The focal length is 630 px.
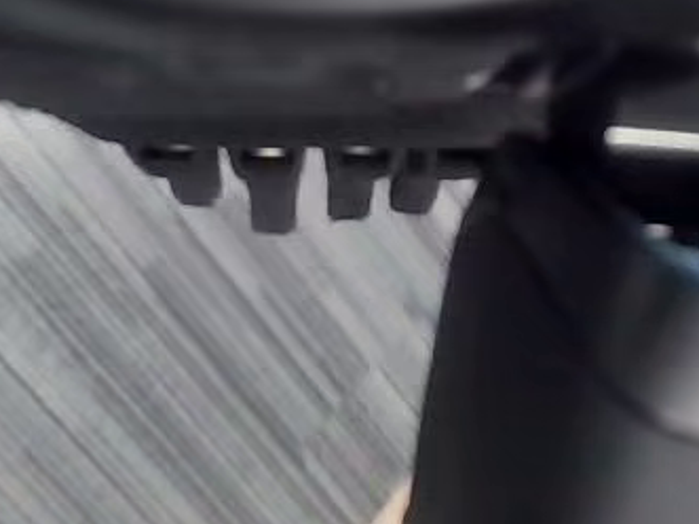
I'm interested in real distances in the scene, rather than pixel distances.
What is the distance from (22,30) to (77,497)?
0.565 meters

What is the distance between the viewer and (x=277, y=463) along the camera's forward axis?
0.625 metres

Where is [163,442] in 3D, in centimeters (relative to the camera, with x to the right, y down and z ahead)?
(-16.9, 16.4, 57.1)

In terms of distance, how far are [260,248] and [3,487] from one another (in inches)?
11.61

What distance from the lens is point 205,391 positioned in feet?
1.936

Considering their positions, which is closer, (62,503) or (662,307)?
(662,307)

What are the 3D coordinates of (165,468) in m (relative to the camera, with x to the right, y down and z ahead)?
(-0.167, 0.187, 0.572)

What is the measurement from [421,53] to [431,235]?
0.668m

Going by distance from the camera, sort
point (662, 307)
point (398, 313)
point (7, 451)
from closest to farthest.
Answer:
point (662, 307)
point (7, 451)
point (398, 313)

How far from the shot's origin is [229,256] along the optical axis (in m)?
0.601

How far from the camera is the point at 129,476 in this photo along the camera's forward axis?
556mm

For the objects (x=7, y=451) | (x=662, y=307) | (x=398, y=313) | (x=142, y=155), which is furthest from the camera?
(x=398, y=313)

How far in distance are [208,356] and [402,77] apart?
0.555 metres

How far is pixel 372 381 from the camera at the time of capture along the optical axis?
2.235 ft

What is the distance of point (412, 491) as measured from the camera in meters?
0.065

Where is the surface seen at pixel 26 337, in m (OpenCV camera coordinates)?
(-0.269, 0.063, 0.517)

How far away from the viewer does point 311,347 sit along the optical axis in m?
0.644

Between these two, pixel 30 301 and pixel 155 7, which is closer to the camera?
pixel 155 7

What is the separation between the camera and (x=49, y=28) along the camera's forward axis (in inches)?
2.23

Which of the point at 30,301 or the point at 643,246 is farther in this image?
the point at 30,301

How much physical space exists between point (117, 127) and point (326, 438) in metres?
0.605

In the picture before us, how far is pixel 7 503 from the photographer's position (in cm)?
51.1

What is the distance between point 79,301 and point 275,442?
0.233 metres
